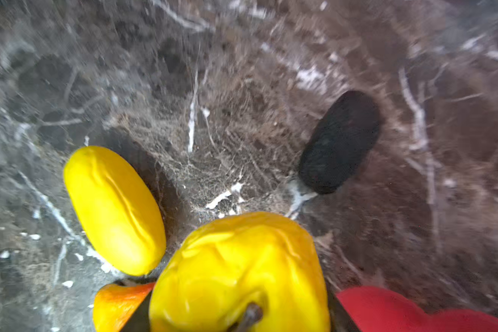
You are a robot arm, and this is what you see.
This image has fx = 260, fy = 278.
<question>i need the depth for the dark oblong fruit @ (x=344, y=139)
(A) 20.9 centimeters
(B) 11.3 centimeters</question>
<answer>A</answer>
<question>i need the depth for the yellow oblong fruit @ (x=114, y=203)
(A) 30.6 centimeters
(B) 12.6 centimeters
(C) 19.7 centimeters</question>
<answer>C</answer>
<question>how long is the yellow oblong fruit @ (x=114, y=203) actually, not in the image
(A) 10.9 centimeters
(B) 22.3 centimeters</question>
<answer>A</answer>
